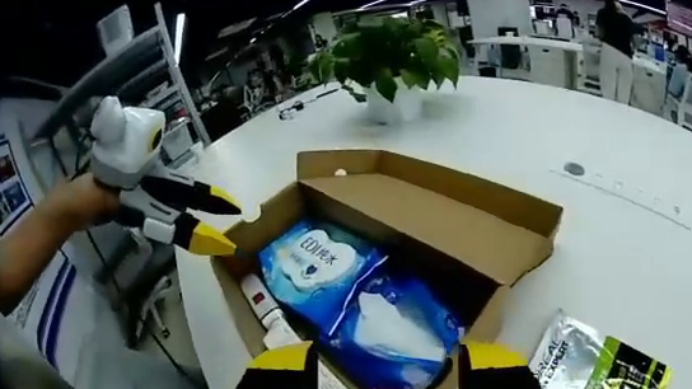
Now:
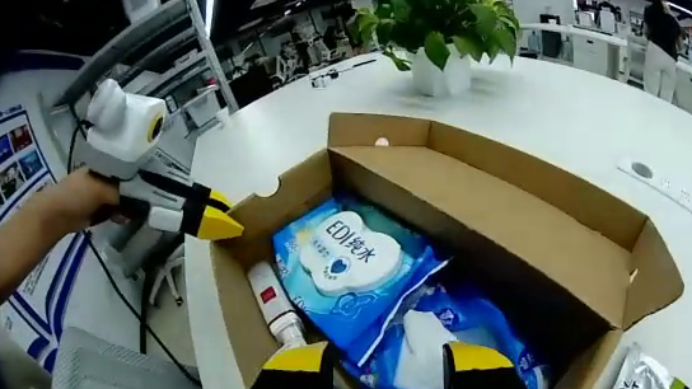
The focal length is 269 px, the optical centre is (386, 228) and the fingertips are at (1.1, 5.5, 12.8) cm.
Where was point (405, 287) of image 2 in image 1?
[358, 277]
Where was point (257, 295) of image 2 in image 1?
[250, 299]
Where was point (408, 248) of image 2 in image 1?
[361, 251]
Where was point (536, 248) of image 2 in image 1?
[453, 242]
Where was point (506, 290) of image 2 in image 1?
[436, 274]
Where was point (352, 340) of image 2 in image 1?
[323, 318]
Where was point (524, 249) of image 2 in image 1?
[443, 244]
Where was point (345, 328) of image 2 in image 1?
[318, 311]
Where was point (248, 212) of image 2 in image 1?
[238, 235]
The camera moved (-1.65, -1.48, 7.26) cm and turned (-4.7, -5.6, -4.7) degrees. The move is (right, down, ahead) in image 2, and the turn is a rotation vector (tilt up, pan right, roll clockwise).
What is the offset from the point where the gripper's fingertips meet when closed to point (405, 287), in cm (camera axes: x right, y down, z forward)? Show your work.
Match in image 1: (358, 277)
Lens distortion: small
Corrected for the turn = (358, 277) rotated by (4.7, 5.6, 4.7) degrees = (382, 253)
Shift in y = 253 − 287 = -34 px
Pixels from centre = 253 − 228 = 25 px
Depth = (focal length × move down − pixels from centre × move ahead) ÷ shift = (269 × (-1.48) − 25 × 7.26) ÷ (-34) = (-398.12 − 181.5) ÷ (-34) = -579.62 ÷ (-34) = 17.0 cm
Right of the camera = (x − centre x) × depth ÷ focal length = (405 − 386) × 17.0 ÷ 269 = 1.2 cm
Down from the camera = (y − centre y) × depth ÷ focal length = (287 − 228) × 17.0 ÷ 269 = 3.7 cm
Offset = (right, down, depth) − fingertips = (1.2, 3.7, 17.0) − (1.1, 5.5, 12.8) = (0.1, -1.8, 4.2) cm
Between the fingers? no
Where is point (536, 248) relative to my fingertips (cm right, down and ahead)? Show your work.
Match in image 1: (453, 242)
Lens distortion: too large to triangulate
Depth by eye ≈ 13.9 cm
Right of the camera ≈ 8.7 cm
Down from the camera ≈ 1.2 cm
Offset = (right, down, depth) − fingertips = (8.7, 1.2, 13.9) − (1.1, 5.5, 12.8) = (7.6, -4.3, 1.1) cm
Between the fingers? no
